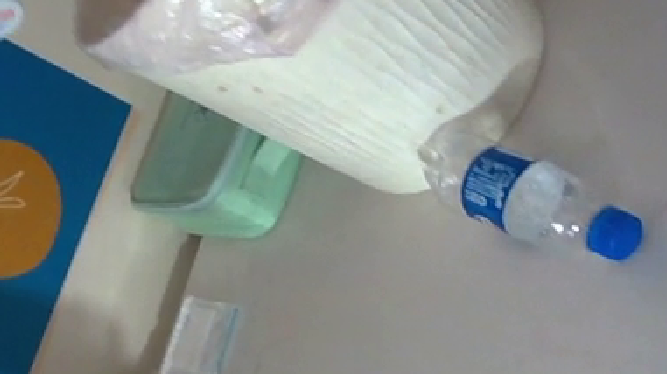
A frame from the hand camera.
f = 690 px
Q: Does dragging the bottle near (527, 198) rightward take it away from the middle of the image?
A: Yes.
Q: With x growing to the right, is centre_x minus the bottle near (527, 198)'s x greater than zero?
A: No.
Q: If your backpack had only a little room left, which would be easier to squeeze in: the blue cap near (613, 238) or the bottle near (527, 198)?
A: The blue cap.
